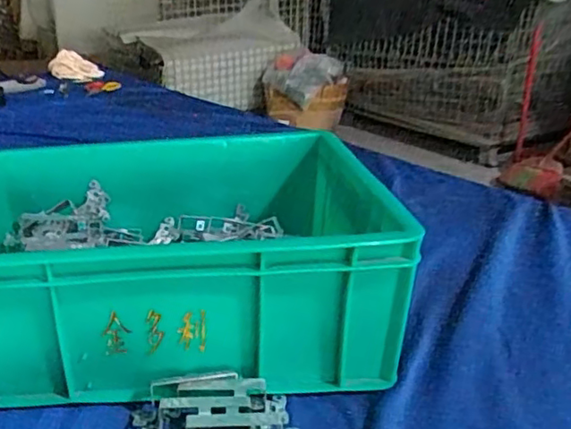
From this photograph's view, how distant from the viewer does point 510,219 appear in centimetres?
82.6

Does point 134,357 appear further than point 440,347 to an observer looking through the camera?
No

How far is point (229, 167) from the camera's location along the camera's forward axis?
2.304 feet

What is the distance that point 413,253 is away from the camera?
1.526 ft

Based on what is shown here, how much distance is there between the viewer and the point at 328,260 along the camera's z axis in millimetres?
459

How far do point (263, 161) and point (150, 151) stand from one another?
13.1 cm

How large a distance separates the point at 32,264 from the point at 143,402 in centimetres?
15.4

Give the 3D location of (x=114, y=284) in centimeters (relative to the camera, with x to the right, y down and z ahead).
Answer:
(-13.0, 5.2, 42.8)

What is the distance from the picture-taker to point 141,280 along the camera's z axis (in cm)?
43.0

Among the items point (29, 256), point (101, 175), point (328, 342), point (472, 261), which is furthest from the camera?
point (472, 261)

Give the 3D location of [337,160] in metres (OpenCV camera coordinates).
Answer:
(0.049, -0.054, 0.643)

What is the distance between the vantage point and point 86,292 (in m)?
0.43

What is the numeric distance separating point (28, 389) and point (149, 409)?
105 mm

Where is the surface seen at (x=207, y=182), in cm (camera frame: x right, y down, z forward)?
(-9.6, -3.8, 70.8)

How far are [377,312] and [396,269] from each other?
43 mm

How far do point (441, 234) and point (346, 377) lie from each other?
35.9 cm

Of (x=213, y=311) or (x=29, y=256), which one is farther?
(x=213, y=311)

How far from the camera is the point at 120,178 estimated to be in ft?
2.24

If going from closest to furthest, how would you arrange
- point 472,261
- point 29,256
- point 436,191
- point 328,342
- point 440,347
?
point 29,256 → point 328,342 → point 440,347 → point 472,261 → point 436,191

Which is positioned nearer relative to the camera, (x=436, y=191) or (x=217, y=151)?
(x=217, y=151)

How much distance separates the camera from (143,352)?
465 millimetres

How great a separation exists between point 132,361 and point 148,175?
0.926 feet

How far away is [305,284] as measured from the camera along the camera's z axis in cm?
47.4
